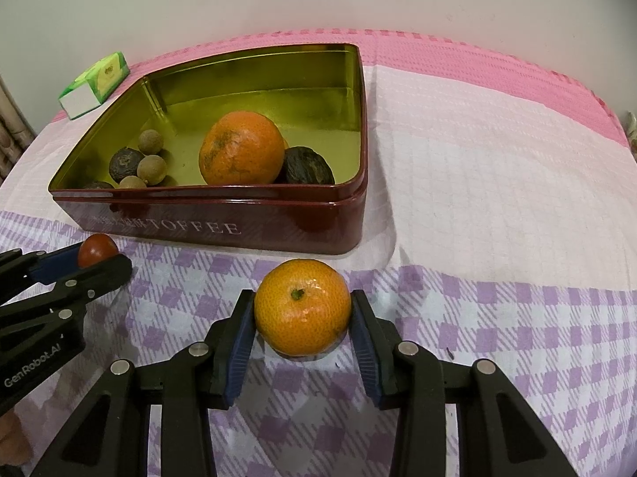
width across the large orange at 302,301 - 0.039 metres.
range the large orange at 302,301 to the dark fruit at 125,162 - 0.188 metres.
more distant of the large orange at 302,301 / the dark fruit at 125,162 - The dark fruit.
